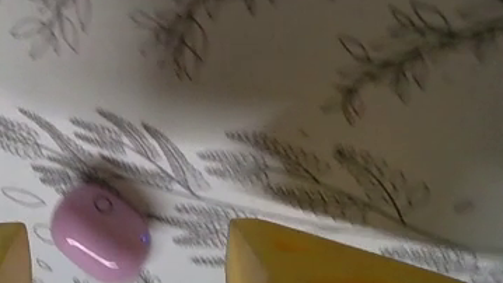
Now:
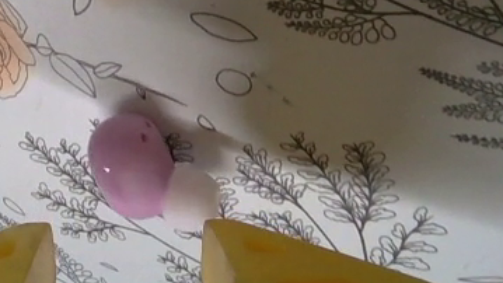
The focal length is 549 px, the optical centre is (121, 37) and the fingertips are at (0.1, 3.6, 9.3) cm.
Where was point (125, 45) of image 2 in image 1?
out of view
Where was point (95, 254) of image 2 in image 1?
out of view
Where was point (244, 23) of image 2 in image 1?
[34, 193]
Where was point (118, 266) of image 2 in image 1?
out of view
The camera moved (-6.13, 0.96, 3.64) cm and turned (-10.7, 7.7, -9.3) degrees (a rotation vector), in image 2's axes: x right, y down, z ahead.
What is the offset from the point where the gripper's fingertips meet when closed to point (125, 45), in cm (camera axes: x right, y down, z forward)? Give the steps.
In image 1: out of view, so can't triangulate
Depth ≈ 10.1 cm
Right of the camera = (x - centre x) · depth / focal length = (125 - 121) · 10.1 / 549 = 0.1 cm
Down from the camera = (y - centre y) · depth / focal length = (45 - 37) · 10.1 / 549 = 0.1 cm
Offset = (right, down, depth) - fingertips = (0.1, 0.1, 10.1) - (0.1, 3.6, 9.3) = (0.0, -3.5, 0.8) cm
Between the fingers? no
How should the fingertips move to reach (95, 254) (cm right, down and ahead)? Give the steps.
In image 1: out of view, so can't triangulate
Depth ≈ 14.1 cm
Right of the camera = (x - centre x) · depth / focal length = (95 - 121) · 14.1 / 549 = -0.7 cm
Down from the camera = (y - centre y) · depth / focal length = (254 - 37) · 14.1 / 549 = 5.6 cm
Offset = (right, down, depth) - fingertips = (-0.7, 5.6, 14.1) - (0.1, 3.6, 9.3) = (-0.8, 2.0, 4.8) cm
Between the fingers? no
